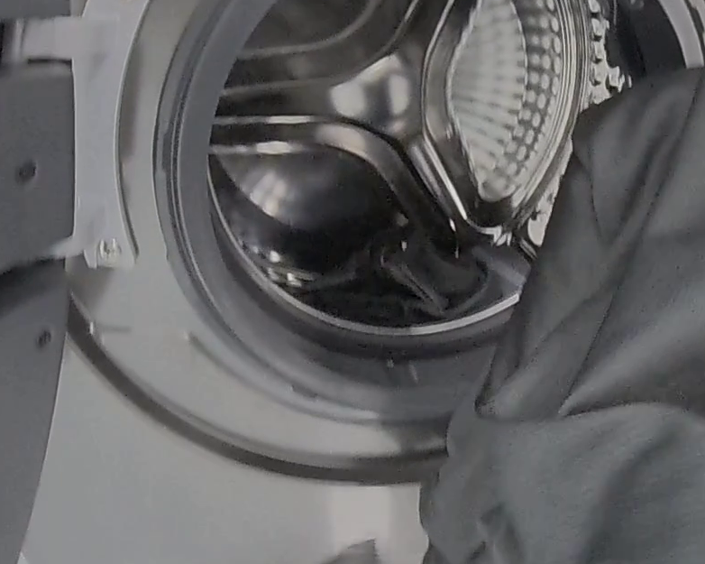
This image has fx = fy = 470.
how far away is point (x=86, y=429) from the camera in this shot 257 mm
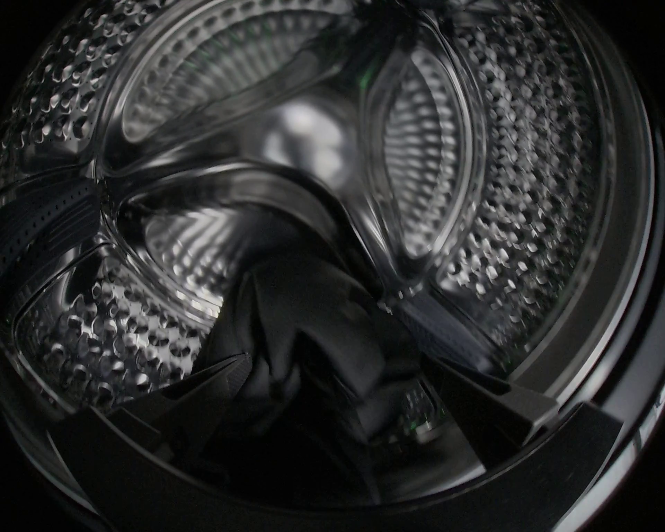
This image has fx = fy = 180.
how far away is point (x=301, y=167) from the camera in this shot 151 mm
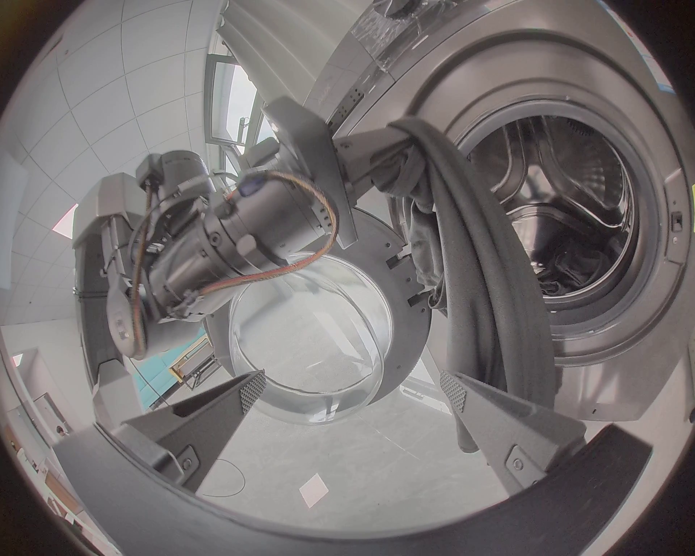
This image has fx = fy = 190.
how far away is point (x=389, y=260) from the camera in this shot 287 mm
